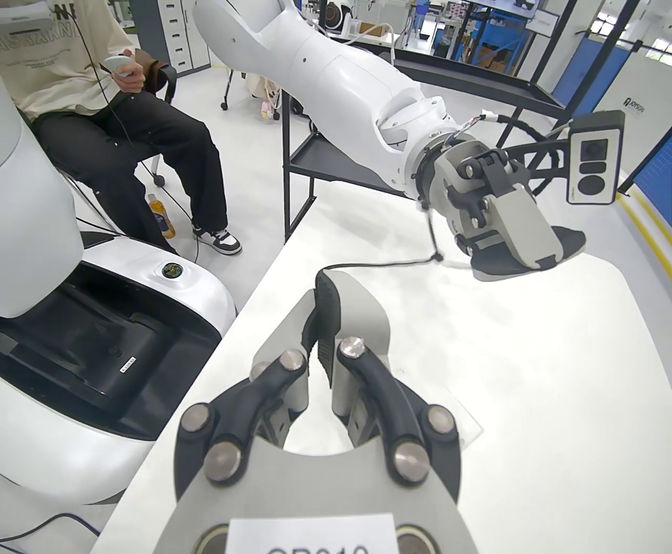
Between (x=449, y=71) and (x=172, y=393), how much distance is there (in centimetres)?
111.9

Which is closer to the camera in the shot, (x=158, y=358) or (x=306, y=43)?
(x=306, y=43)

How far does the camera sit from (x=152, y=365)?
63.5cm

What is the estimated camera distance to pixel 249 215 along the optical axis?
4.443 ft

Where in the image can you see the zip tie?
(378, 265)

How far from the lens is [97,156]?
64.5 cm

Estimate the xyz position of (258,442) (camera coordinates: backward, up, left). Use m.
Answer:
(-0.060, -0.039, 0.015)

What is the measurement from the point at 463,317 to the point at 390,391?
0.997 ft

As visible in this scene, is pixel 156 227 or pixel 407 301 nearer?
pixel 407 301

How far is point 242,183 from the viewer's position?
153.0cm

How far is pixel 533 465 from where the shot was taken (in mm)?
223

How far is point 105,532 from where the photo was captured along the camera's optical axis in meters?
0.180

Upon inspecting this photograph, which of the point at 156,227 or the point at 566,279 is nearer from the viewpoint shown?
the point at 566,279

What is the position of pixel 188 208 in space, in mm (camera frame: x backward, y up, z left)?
(-1335, 377, 718)

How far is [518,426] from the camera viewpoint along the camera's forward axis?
0.801ft

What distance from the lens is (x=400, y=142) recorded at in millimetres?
269

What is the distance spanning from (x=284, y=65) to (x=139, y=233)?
791 mm

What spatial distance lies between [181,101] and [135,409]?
9.210ft
